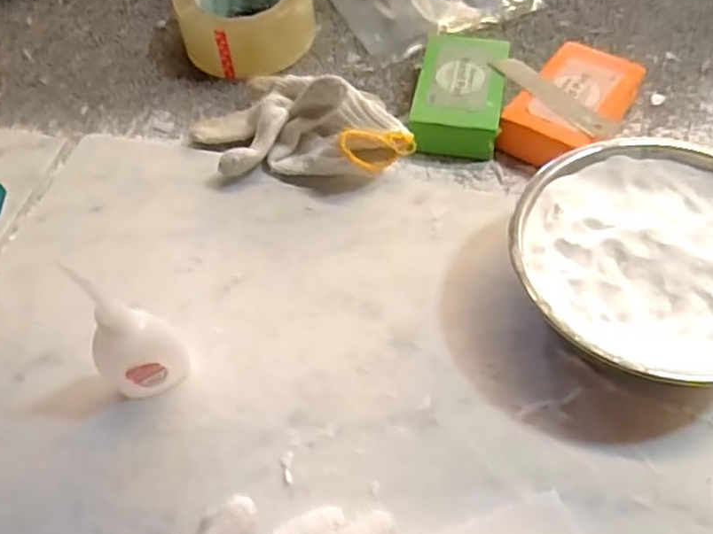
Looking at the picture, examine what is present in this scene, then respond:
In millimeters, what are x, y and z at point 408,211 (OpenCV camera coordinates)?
(33, -36, 419)

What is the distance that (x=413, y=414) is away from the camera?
13.21 inches

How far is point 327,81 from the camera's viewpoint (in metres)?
0.41

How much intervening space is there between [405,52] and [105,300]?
344 millimetres

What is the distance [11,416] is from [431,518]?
236 mm

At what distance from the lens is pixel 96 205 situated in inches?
17.14

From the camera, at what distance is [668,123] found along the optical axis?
0.47m

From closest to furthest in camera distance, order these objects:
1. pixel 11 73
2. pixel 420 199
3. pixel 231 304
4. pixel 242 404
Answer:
1. pixel 242 404
2. pixel 231 304
3. pixel 420 199
4. pixel 11 73

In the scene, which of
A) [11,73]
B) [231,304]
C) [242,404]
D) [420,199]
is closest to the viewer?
[242,404]

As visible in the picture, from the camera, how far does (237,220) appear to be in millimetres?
421

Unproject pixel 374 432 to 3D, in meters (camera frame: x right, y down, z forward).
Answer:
(0.009, 0.087, 0.332)

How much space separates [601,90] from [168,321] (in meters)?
0.32

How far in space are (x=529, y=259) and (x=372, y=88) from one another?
0.23m

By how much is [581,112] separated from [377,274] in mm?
174

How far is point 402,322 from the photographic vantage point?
0.37 metres

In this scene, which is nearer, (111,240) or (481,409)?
(481,409)

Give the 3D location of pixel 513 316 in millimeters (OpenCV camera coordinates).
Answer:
(89, 29, 372)

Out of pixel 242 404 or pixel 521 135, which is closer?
pixel 242 404

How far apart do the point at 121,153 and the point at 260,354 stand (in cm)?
20.1

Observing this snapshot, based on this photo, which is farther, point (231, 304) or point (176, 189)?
point (176, 189)

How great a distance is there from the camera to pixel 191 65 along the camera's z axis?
0.53 m

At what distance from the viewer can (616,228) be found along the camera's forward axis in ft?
1.13

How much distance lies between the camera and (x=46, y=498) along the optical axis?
0.32m
